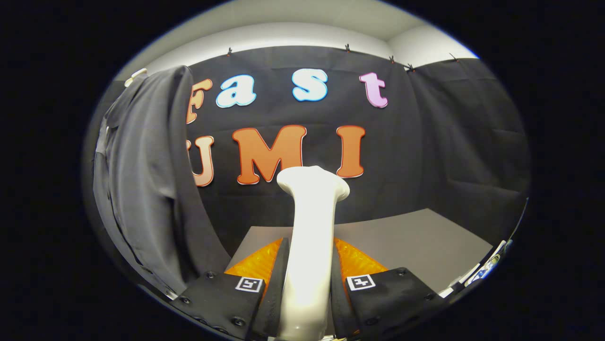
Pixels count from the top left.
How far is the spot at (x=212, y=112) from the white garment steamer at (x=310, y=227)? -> approx 0.969 m
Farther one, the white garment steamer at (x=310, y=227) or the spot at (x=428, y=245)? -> It would be the spot at (x=428, y=245).
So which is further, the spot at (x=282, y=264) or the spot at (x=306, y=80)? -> The spot at (x=306, y=80) is the farther one.
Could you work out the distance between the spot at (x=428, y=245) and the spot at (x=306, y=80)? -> About 1.034 m apart.
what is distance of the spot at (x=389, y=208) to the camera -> Depth: 0.970 m.
